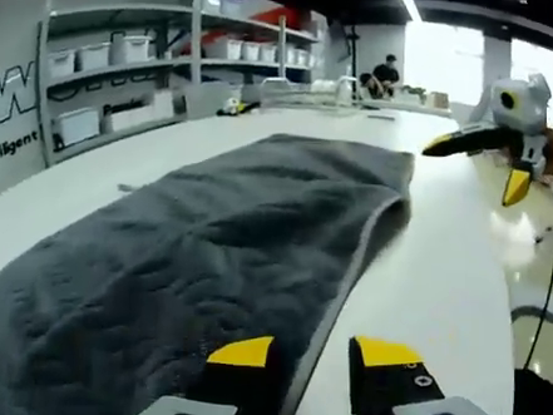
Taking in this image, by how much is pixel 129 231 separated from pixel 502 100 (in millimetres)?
440

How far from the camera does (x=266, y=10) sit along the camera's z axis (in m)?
3.695

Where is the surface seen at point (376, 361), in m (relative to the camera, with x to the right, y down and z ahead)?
(0.035, 0.056, 0.080)

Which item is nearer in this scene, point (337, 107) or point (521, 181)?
point (521, 181)

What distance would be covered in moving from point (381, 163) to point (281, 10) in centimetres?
502.7

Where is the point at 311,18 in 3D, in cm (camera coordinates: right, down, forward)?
(52.4, -357.9, 406.9)

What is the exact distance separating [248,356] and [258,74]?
436.8 centimetres

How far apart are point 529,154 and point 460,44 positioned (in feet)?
19.536

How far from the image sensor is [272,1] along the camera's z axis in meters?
3.698

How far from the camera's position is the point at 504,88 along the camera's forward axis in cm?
21.2

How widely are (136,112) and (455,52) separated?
5722 mm

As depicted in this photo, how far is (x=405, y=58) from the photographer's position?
4.564m

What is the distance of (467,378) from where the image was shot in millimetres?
85

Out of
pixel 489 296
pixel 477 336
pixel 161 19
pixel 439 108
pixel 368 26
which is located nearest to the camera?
pixel 477 336

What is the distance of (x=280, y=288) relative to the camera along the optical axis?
0.154 m

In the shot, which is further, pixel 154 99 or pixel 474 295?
pixel 154 99

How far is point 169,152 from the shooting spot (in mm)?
578

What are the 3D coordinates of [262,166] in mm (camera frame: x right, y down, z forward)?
(-18, -53, 339)

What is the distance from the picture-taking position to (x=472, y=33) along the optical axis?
346.5 centimetres

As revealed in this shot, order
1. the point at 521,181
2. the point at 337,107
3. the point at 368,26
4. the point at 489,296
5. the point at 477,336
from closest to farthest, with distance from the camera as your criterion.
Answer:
the point at 477,336 → the point at 489,296 → the point at 521,181 → the point at 337,107 → the point at 368,26

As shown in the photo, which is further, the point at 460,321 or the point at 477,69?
the point at 477,69

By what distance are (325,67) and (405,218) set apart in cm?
535.3

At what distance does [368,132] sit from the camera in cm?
68.3
